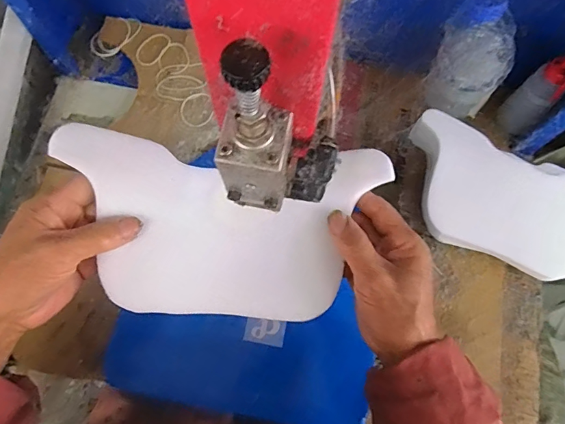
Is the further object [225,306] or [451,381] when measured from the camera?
[225,306]

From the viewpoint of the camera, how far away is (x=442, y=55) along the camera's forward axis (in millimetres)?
484

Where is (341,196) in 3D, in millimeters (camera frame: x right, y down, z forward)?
(48, -12, 331)

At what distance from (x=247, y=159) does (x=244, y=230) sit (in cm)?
12.8

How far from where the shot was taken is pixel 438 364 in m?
0.288

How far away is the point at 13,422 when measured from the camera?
30.9cm

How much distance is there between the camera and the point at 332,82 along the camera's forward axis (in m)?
0.235

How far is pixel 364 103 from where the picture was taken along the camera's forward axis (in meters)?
0.574

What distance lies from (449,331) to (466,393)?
0.219 m

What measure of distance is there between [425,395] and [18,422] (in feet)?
0.994

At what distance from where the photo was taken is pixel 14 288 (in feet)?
0.904

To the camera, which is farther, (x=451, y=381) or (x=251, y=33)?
(x=451, y=381)

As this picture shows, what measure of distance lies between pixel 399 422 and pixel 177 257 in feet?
0.684

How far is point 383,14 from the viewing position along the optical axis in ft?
1.689

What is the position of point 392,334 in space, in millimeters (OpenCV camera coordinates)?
(79, 88, 296)

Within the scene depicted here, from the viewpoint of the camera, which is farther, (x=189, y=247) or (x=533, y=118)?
(x=533, y=118)

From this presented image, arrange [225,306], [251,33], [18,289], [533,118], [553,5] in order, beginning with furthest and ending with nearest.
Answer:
[533,118] → [553,5] → [225,306] → [18,289] → [251,33]

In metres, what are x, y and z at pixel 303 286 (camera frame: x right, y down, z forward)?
(0.017, 0.059, 0.326)

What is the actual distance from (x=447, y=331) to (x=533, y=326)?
0.358ft

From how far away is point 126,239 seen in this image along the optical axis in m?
0.312

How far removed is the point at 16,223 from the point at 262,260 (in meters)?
0.178

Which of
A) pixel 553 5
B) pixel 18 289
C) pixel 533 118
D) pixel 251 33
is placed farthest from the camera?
pixel 533 118

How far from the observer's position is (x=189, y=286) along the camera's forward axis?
1.061 ft
